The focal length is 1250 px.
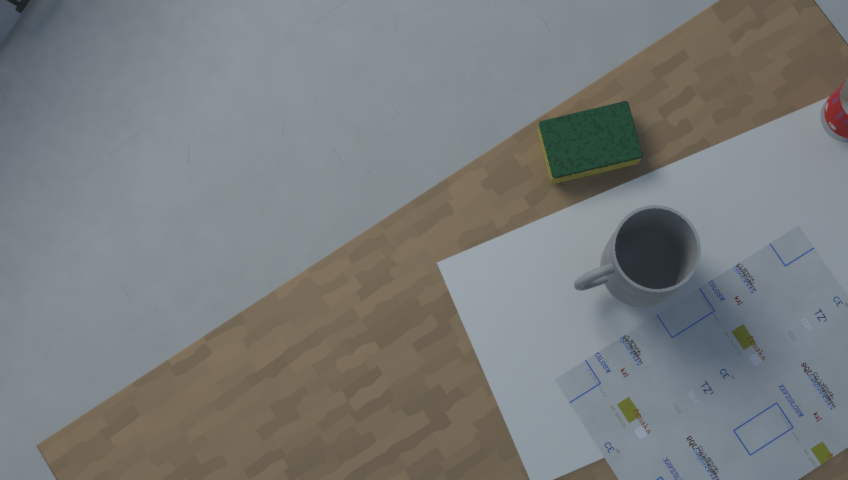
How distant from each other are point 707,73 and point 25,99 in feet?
3.923

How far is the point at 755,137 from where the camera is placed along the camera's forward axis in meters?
1.301

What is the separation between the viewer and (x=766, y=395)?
1.253 m

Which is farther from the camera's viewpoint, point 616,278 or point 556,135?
point 556,135

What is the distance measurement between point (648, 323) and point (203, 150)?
974mm

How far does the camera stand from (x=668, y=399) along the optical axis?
1256 mm

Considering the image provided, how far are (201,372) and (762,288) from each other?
0.578 meters

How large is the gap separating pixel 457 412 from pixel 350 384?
4.42 inches

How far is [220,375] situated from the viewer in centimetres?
127.9

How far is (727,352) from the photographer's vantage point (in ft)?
4.140

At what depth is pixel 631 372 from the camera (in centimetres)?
126.2

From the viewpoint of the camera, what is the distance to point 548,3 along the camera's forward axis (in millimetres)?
2038

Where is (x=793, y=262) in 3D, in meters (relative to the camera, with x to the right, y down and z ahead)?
(0.377, 0.023, 1.276)

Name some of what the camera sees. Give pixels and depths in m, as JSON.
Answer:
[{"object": "sponge", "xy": [589, 142], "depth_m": 1.277}]

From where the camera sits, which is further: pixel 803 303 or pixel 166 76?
pixel 166 76

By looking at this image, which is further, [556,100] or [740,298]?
[556,100]

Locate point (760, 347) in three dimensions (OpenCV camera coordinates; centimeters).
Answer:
(33.9, 10.8, 126.2)

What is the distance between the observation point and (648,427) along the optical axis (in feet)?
4.106
